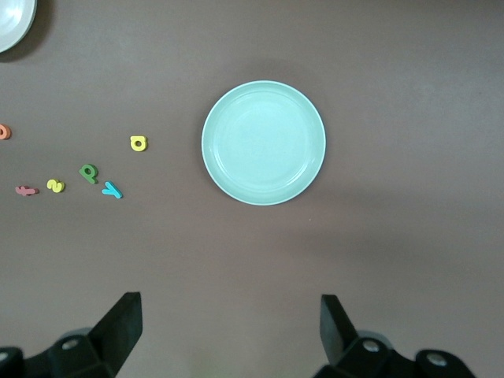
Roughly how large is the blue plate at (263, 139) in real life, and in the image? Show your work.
True span ≈ 19.9 cm
Opposite edges: (263, 81), (263, 205)
Span in the image = 205 - 81 = 124 px
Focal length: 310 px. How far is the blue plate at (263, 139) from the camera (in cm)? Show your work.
Distance from the camera = focal length × true span / span in the image = 310 × 19.9 / 124 = 49.8 cm
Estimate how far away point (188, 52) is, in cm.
47.8
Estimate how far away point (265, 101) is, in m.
0.487
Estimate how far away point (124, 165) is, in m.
0.523
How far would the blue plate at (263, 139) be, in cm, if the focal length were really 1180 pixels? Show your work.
Distance from the camera = focal length × true span / span in the image = 1180 × 19.9 / 124 = 189.4 cm
